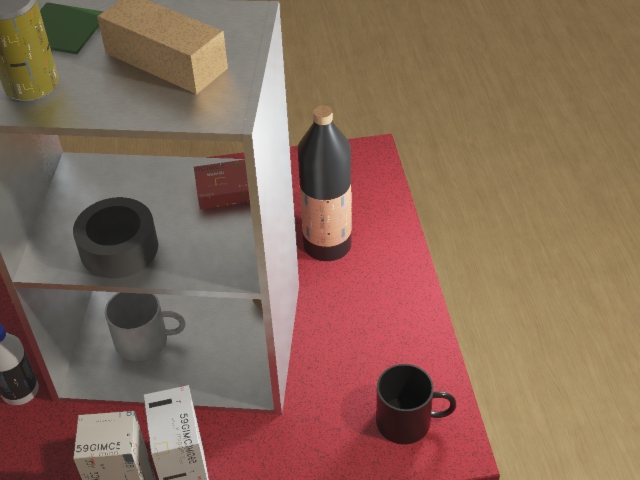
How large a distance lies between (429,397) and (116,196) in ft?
1.810

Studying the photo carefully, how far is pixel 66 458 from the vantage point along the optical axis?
150.9 cm

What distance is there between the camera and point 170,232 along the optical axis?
4.643 feet

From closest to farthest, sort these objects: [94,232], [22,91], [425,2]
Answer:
[22,91], [94,232], [425,2]

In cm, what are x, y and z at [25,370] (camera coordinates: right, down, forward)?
(-46.0, 20.4, 154.0)

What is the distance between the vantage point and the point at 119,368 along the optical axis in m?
1.605

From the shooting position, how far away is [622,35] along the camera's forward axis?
3369mm

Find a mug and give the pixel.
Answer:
(407, 394)

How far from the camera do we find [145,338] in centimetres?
157.8

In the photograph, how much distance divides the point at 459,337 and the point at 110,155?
1263 millimetres

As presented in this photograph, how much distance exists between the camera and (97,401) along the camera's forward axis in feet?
5.148

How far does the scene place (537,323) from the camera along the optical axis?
254.6 centimetres

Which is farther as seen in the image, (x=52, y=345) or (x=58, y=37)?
(x=52, y=345)

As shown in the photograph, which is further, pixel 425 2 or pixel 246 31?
pixel 425 2

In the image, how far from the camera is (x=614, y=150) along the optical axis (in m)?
2.980

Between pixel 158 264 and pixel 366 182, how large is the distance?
0.629 m

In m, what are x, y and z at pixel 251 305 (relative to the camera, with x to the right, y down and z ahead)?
(-0.117, 0.112, 1.687)

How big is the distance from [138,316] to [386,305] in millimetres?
422
